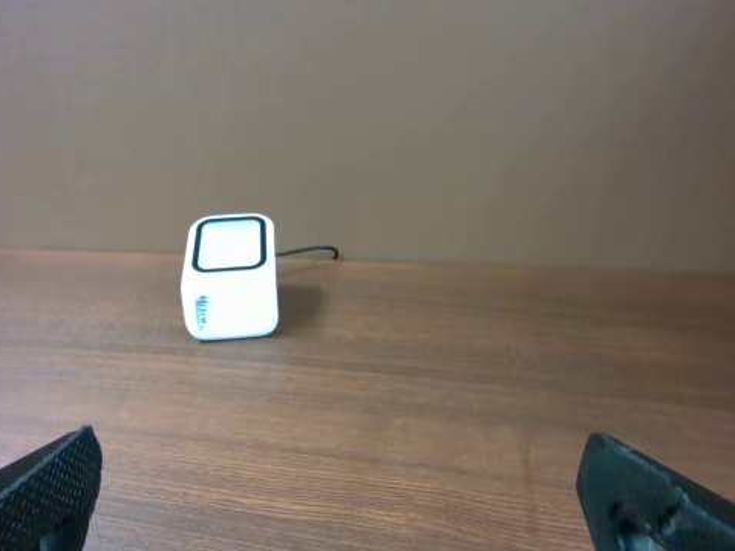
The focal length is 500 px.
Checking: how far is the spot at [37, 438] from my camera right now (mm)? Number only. 354
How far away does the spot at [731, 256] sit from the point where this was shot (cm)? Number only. 59.0
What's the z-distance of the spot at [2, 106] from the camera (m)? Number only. 0.607
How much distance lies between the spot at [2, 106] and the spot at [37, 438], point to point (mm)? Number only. 479
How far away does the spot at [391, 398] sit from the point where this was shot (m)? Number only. 0.398
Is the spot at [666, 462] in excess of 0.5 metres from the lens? No
